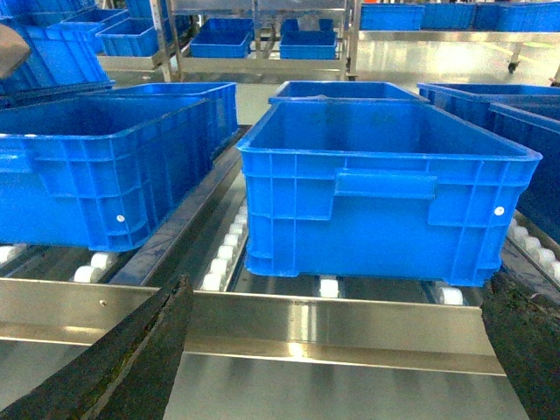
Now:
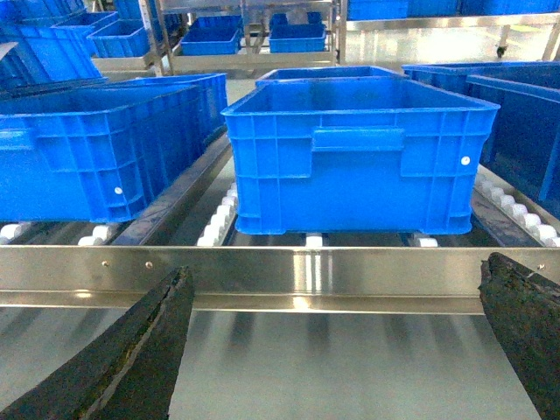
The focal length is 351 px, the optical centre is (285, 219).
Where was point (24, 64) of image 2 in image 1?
[30, 68]
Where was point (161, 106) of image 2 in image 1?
[169, 124]
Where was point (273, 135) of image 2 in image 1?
[292, 174]
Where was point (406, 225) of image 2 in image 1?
[429, 273]
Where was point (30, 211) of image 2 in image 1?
[25, 234]
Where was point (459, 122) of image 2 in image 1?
[496, 171]
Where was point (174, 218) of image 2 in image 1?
[179, 248]
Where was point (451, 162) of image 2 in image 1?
[483, 212]
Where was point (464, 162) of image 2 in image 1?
[497, 212]
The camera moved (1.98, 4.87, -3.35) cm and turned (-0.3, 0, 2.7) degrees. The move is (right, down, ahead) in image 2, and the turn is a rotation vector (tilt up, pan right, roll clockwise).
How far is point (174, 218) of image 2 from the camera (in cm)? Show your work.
Match in image 1: (179, 248)
Lens distortion: small
With the camera's turn undone = (179, 248) rotated by (0.3, 0, -2.7) degrees = (180, 251)
Parallax in y = 251 - 218 = 33 px
Pixels from centre = 251 - 219 = 32 px
Depth = (focal length × move down - pixels from centre × move ahead) / parallax = (351 × 4.87 - 32 × (-3.35)) / 33 = (1709.37 - (-107.2)) / 33 = 1816.57 / 33 = 55.0 cm
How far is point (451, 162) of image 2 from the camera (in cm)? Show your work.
Match in image 1: (483, 212)
Lens distortion: small
With the camera's turn undone = (483, 212) rotated by (0.3, 0, -2.7) degrees = (482, 201)
Parallax in y = 201 - 162 = 39 px
Pixels from centre = 201 - 219 = -18 px
Depth = (focal length × move down - pixels from centre × move ahead) / parallax = (351 × 4.87 - (-18) × (-3.35)) / 39 = (1709.37 - 60.3) / 39 = 1649.07 / 39 = 42.3 cm
